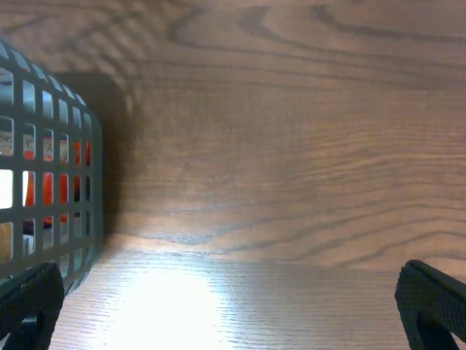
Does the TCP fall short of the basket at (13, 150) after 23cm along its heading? No.
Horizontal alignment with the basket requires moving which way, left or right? left
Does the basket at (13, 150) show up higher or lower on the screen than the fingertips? Higher.
